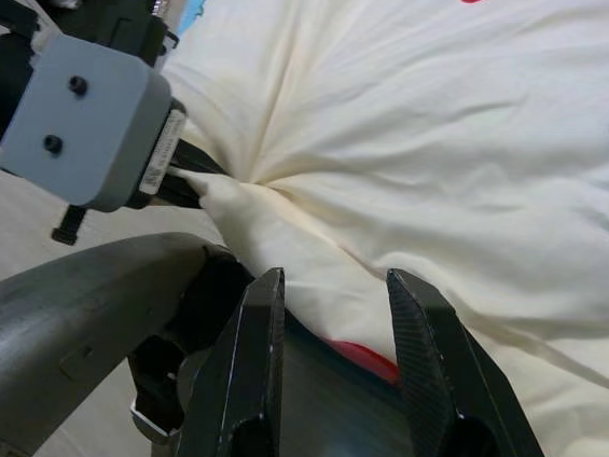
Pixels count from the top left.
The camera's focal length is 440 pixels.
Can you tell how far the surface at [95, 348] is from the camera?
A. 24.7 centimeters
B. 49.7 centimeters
A
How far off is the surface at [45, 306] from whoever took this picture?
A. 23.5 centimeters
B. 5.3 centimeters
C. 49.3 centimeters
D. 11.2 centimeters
A
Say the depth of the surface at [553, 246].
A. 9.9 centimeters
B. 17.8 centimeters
B
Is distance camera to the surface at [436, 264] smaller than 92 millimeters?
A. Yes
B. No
B
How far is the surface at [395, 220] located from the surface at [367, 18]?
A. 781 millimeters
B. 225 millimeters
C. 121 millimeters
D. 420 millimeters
C
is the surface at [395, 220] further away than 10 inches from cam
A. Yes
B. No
B
